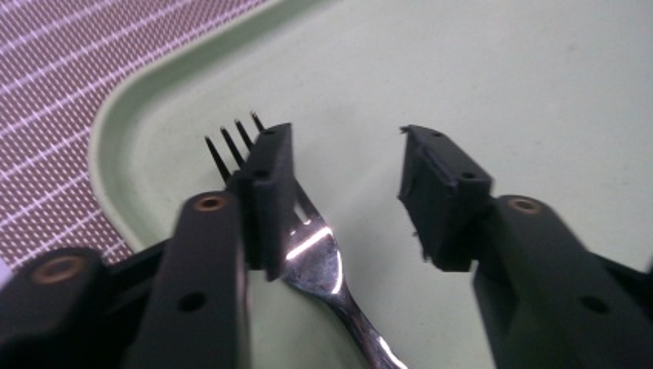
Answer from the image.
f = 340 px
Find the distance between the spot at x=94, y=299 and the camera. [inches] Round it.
2 inches
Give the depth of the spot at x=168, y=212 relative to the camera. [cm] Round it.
11 centimetres
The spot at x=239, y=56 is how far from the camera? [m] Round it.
0.13 metres
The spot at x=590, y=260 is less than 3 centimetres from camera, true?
nope
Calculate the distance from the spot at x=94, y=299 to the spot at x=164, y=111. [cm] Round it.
8 centimetres
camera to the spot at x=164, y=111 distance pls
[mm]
116 millimetres
